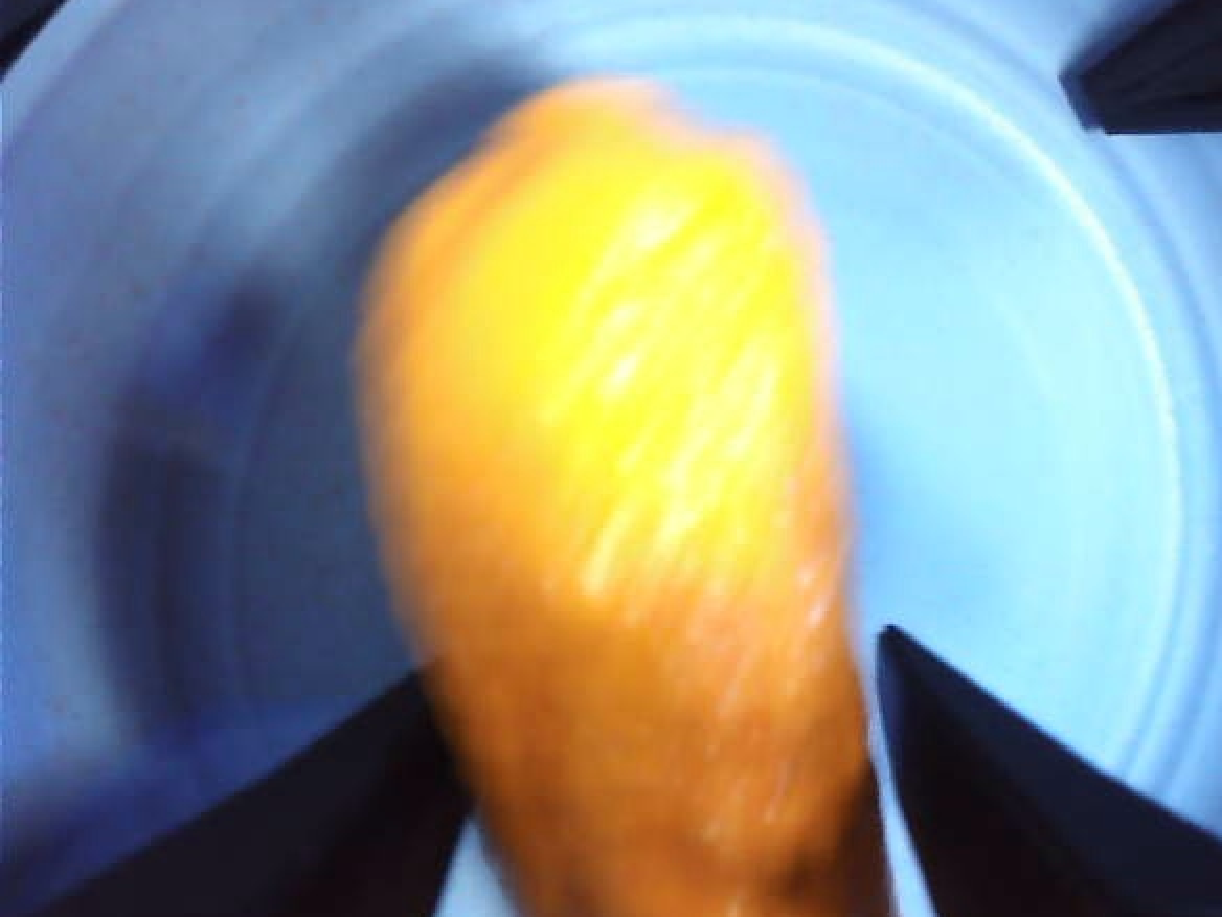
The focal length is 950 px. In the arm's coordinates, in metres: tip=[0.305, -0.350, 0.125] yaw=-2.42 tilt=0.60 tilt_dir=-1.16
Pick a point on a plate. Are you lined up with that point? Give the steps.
Plate: pixel (1091, 449)
Spot straight below the gripper: (693, 656)
Gap right in the image ≈ 0.076 m
Gap up in the image ≈ 0.033 m
Image right, in the arm's axes = (cos(yaw), sin(yaw)) = (cos(-2.42), sin(-2.42)) = (-0.751, -0.661)
Image up, in the arm's axes = (-sin(yaw), cos(yaw)) = (0.661, -0.751)
Move = gap right * image right + gap up * image up = 0.076 * (-0.751, -0.661) + 0.033 * (0.661, -0.751) = (-0.035, -0.075) m
New position = tip + move = (0.305, -0.350) + (-0.035, -0.075) = (0.270, -0.425) m
Length of the move = sqrt((-0.035)^2 + (-0.075)^2) = 0.083 m
Lined up (within 0.02 m)? 0.083 >= 0.02, so no
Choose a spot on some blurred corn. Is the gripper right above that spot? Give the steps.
Blurred corn: pixel (630, 530)
Spot straight below the gripper: (693, 656)
Gap right in the image ≈ -0.012 m
Gap up in the image ≈ 0.013 m
Image right, in the arm's axes = (cos(yaw), sin(yaw)) = (cos(-2.42), sin(-2.42)) = (-0.751, -0.661)
Image up, in the arm's axes = (-sin(yaw), cos(yaw)) = (0.661, -0.751)
Move = gap right * image right + gap up * image up = -0.012 * (-0.751, -0.661) + 0.013 * (0.661, -0.751) = (0.018, -0.002) m
New position = tip + move = (0.305, -0.350) + (0.018, -0.002) = (0.323, -0.352) m
Length of the move = sqrt(0.018^2 + (-0.002)^2) = 0.018 m
Lined up (within 0.02 m)? 0.018 < 0.02, so yes
